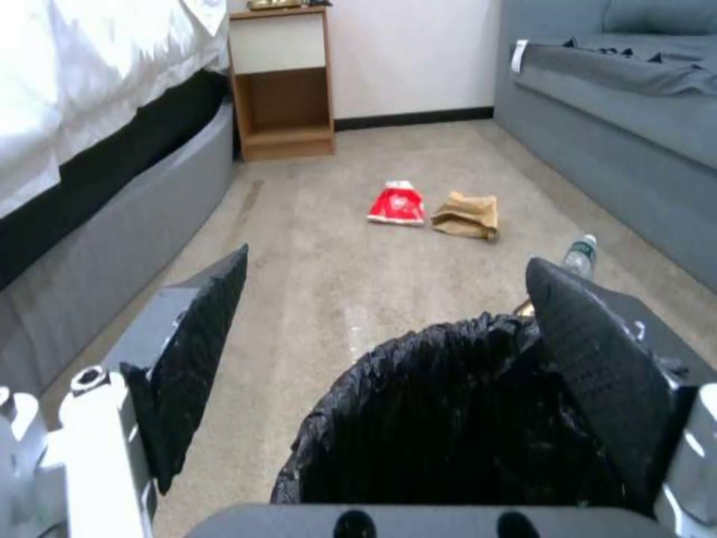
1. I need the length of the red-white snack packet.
Estimated 141mm.
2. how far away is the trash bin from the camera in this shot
279mm from the camera.
